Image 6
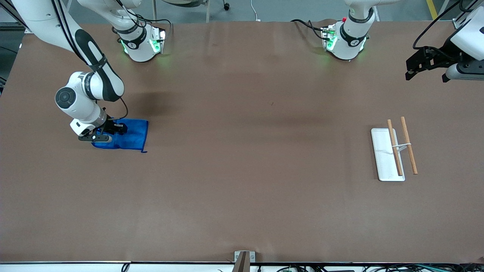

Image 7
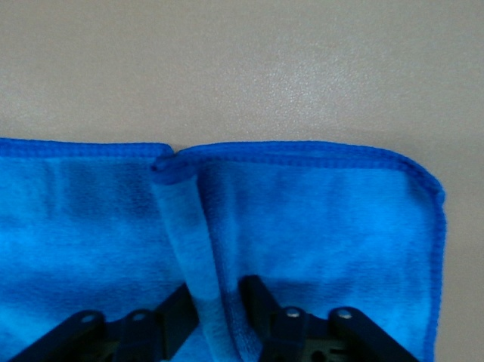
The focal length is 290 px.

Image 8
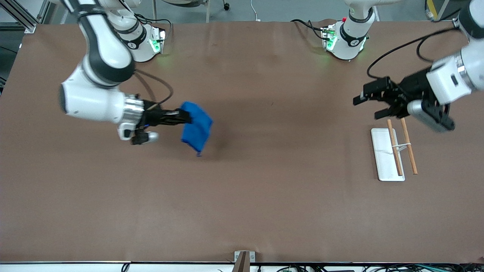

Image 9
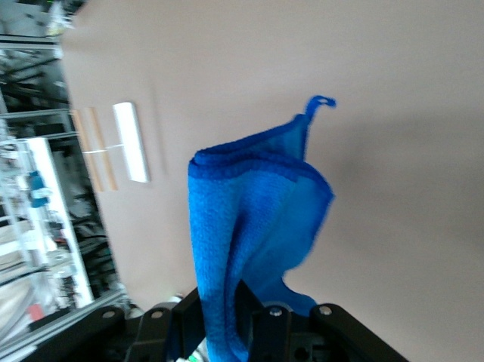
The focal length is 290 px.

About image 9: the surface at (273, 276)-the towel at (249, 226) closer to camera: The towel at (249, 226)
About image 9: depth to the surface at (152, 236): 0.986 m
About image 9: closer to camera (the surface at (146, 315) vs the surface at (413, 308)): The surface at (146, 315)
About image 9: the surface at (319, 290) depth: 0.501 m
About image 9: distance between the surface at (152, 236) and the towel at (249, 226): 0.933 m
